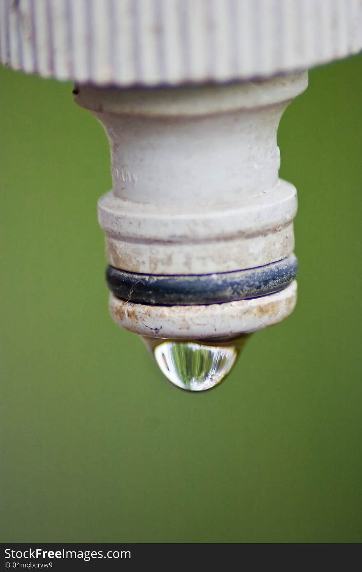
<question>For this image, determine the depth of the hanging water droplet. Answer in a sentence.</question>
<answer>The distance between the lens and the hanging water droplet is 97 mm.</answer>
<question>Camera-to-point at (270, 195) range? Answer in a sentence.</question>
<answer>The range from the camera to the point at (270, 195) is 91 mm.</answer>
<question>The point at (256, 147): more than 200 mm from the lens or not?</question>
<answer>no</answer>
<question>Estimate the true distance between the hanging water droplet at (194, 363) and the rubber gasket at (202, 284). Answer in a sentence.</question>
<answer>The distance from the hanging water droplet at (194, 363) to the rubber gasket at (202, 284) is 11 mm.</answer>
<question>what's the real distance the point at (178, 0) to the point at (270, 195)
Answer in a sentence.</question>
<answer>The point at (178, 0) and the point at (270, 195) sit about 20 mm from each other.</answer>
<question>I'd like the distance from the camera to the rubber gasket. Answer in a sentence.</question>
<answer>Along the camera's viewing axis, the rubber gasket is 89 mm out.</answer>
<question>How far does the camera sit from the point at (117, 126)? Answer in a sentence.</question>
<answer>Relative to the camera, the point at (117, 126) sits at a depth of 89 mm.</answer>
